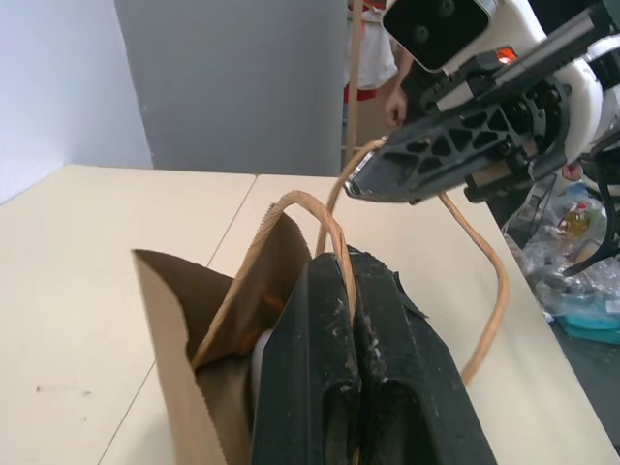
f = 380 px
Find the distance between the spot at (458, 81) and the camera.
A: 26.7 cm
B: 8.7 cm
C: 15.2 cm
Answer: C
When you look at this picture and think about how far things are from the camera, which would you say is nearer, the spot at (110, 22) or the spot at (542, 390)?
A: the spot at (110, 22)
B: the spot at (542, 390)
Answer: B
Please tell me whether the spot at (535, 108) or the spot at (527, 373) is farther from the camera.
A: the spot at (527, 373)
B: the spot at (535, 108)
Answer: A
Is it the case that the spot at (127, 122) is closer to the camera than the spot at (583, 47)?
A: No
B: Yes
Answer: A
